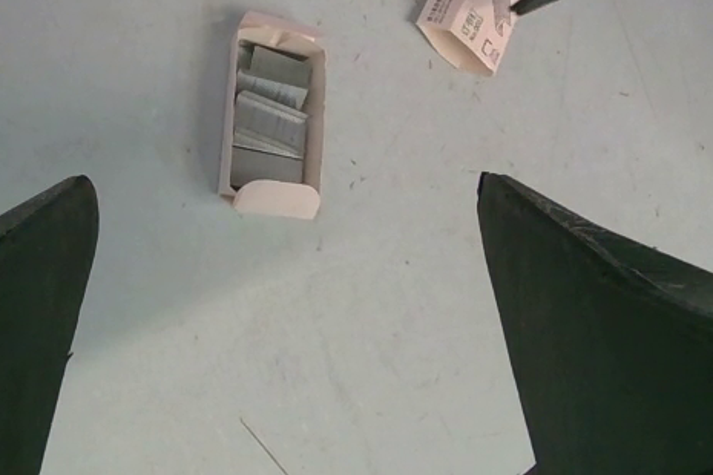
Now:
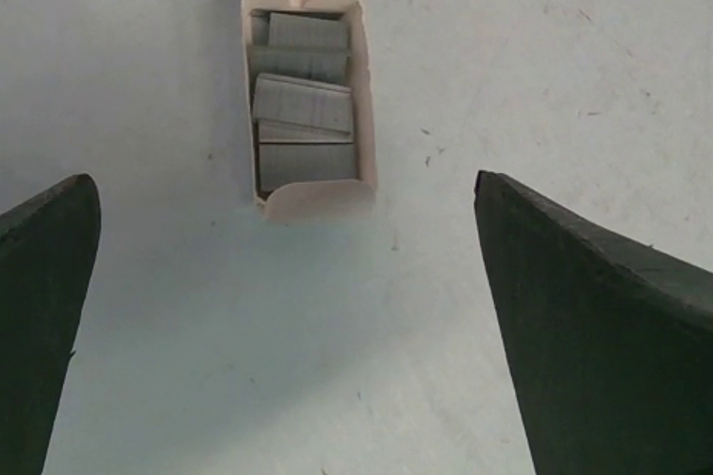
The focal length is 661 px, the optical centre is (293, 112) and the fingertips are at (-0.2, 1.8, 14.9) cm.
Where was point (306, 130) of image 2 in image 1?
[269, 142]
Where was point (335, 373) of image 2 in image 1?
[262, 342]
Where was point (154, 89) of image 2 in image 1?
[151, 86]
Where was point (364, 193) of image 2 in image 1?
[311, 199]
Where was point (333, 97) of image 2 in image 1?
[292, 120]
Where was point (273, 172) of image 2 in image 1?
[239, 171]
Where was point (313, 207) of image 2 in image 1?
[273, 202]
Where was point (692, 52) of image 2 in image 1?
[544, 139]
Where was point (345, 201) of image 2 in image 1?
[297, 201]
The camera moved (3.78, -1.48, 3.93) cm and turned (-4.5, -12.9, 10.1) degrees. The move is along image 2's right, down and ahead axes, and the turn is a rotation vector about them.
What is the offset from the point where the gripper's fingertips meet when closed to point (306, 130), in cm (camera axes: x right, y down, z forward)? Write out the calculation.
Same point in image 1: (269, 142)
Lens distortion: small
Without the rotation = (269, 142) rotated by (4.5, 12.9, -10.1) degrees = (420, 81)
Disparity in x = 420 - 306 = 114 px
Pixels from centre = 420 - 293 = 127 px
Depth = (focal length * move right - pixels from centre * move ahead) / disparity = (661 * 3.78 - 127 * 3.93) / 114 = (2498.58 - 499.11) / 114 = 1999.47 / 114 = 17.5 cm
Right of the camera = (x - centre x) * depth / focal length = (306 - 293) * 17.5 / 661 = 0.3 cm
Down from the camera = (y - centre y) * depth / focal length = (130 - 112) * 17.5 / 661 = 0.5 cm
Offset = (right, down, depth) - fingertips = (0.3, 0.5, 17.5) - (-0.2, 1.8, 14.9) = (0.5, -1.3, 2.6) cm
Between the fingers? no
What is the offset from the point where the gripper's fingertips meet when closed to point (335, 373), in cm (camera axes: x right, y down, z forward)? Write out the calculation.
Same point in image 1: (262, 342)
Lens distortion: small
Without the rotation = (262, 342) rotated by (4.5, 12.9, -10.1) degrees = (447, 278)
Disparity in x = 447 - 335 = 112 px
Pixels from centre = 447 - 293 = 154 px
Depth = (focal length * move right - pixels from centre * move ahead) / disparity = (661 * 3.78 - 154 * 3.93) / 112 = (2498.58 - 605.22) / 112 = 1893.36 / 112 = 16.9 cm
Right of the camera = (x - centre x) * depth / focal length = (335 - 293) * 16.9 / 661 = 1.1 cm
Down from the camera = (y - centre y) * depth / focal length = (373 - 112) * 16.9 / 661 = 6.7 cm
Offset = (right, down, depth) - fingertips = (1.1, 6.7, 16.9) - (-0.2, 1.8, 14.9) = (1.3, 4.9, 2.0) cm
Between the fingers? no
